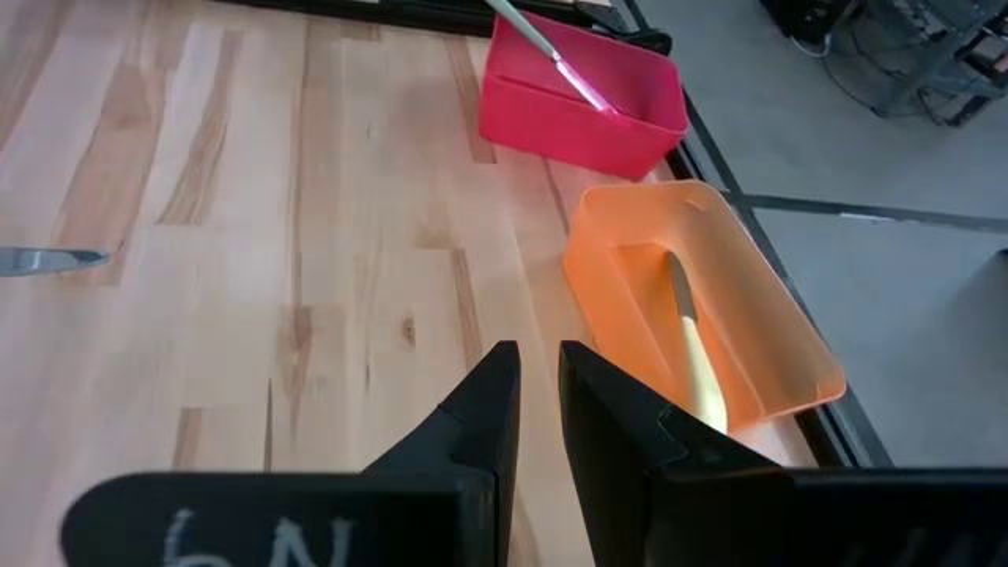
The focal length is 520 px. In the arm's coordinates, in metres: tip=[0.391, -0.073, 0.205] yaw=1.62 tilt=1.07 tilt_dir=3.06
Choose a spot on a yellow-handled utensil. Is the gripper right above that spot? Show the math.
Yellow-handled utensil: at (692, 361)
Going straight down, the gripper lands: below the picture
Gap right in the picture ~ 0.137 m
Gap up in the picture ~ 0.104 m
Picture right, in the arm's axes = (cos(yaw), sin(yaw)) = (cos(1.62), sin(1.62)) = (-0.049, 0.999)
Picture up, in the arm's axes = (-sin(yaw), cos(yaw)) = (-0.999, -0.049)
Move = gap right * picture right + gap up * picture up = 0.137 * (-0.049, 0.999) + 0.104 * (-0.999, -0.049) = (-0.111, 0.132) m
Goal = tip + move = (0.391, -0.073) + (-0.111, 0.132) = (0.280, 0.059) m
Distance to move = sqrt((-0.111)**2 + 0.132**2) = 0.172 m
Lined up (within 0.02 m)? 0.172 >= 0.02, so no
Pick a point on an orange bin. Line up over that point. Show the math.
Orange bin: at (789, 340)
Going straight down, the gripper lands: below the picture
Gap right in the picture ~ 0.229 m
Gap up in the picture ~ 0.141 m
Picture right, in the arm's axes = (cos(yaw), sin(yaw)) = (cos(1.62), sin(1.62)) = (-0.049, 0.999)
Picture up, in the arm's axes = (-sin(yaw), cos(yaw)) = (-0.999, -0.049)
Move = gap right * picture right + gap up * picture up = 0.229 * (-0.049, 0.999) + 0.141 * (-0.999, -0.049) = (-0.152, 0.222) m
Goal = tip + move = (0.391, -0.073) + (-0.152, 0.222) = (0.239, 0.149) m
Distance to move = sqrt((-0.152)**2 + 0.222**2) = 0.269 m
Lined up to begin with (within 0.02 m)? 0.269 >= 0.02, so no
